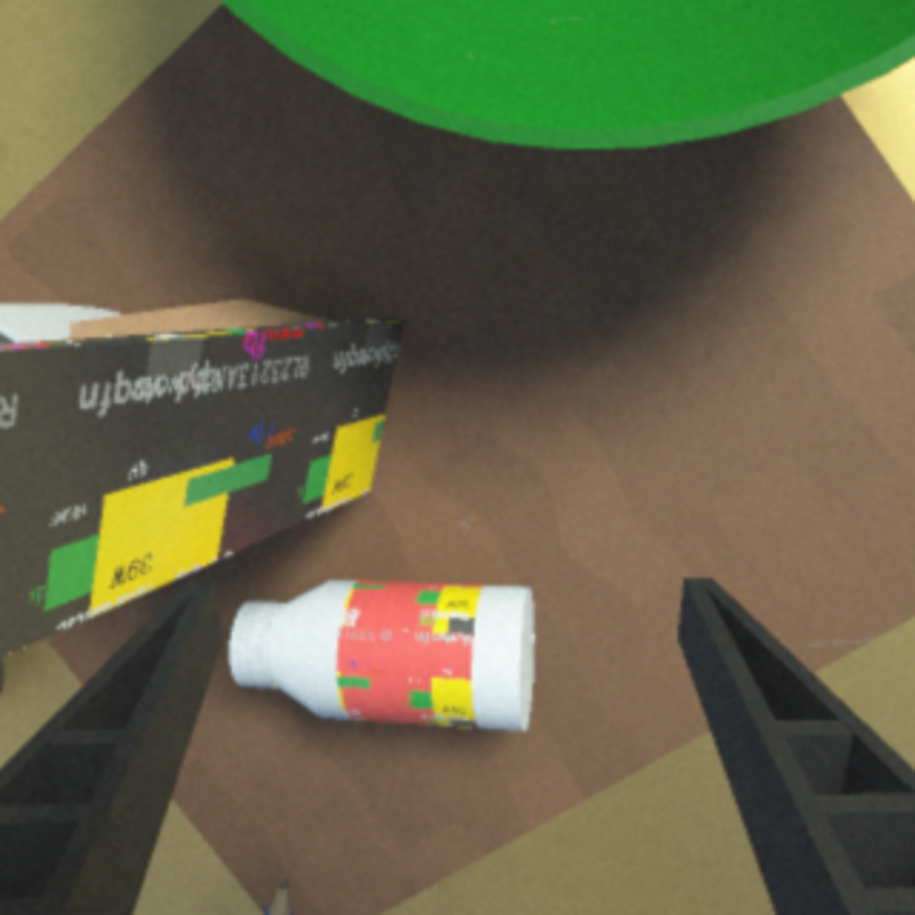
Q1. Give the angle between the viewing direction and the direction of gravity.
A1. 16°

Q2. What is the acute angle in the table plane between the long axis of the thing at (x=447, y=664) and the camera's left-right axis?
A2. 2°

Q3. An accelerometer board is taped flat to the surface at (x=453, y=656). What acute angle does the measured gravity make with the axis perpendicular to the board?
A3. 24°

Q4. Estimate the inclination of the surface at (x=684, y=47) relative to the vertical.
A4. 32°

